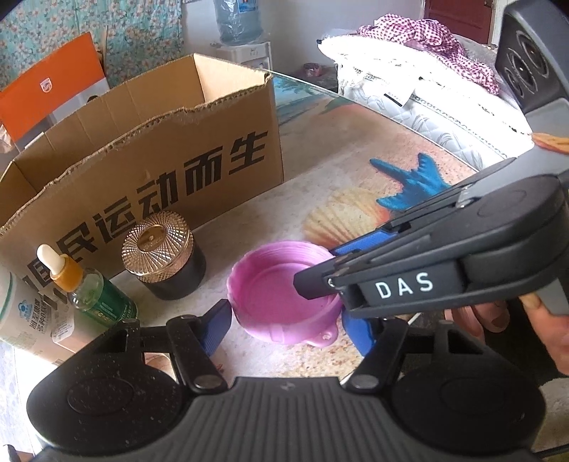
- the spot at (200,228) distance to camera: 24 centimeters.
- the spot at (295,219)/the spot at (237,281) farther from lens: The spot at (295,219).
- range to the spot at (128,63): 111 centimeters.
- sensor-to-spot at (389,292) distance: 8 centimeters.
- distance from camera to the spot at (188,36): 120 centimeters.
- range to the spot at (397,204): 24 centimeters.
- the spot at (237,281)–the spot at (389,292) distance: 11 centimeters.
